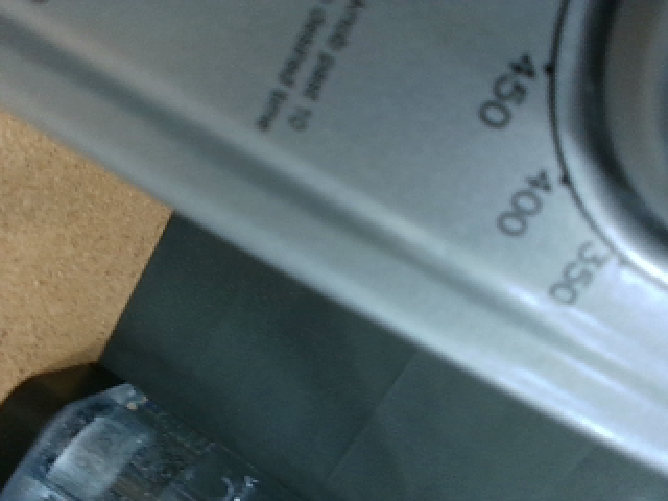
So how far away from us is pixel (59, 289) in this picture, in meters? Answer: about 0.360 m
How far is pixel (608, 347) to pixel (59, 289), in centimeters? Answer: about 35.2 cm
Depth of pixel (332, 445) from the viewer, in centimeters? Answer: about 46.9 cm
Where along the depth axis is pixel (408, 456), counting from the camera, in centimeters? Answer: about 45.3 cm
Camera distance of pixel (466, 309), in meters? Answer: about 0.060 m
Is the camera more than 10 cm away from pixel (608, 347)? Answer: no
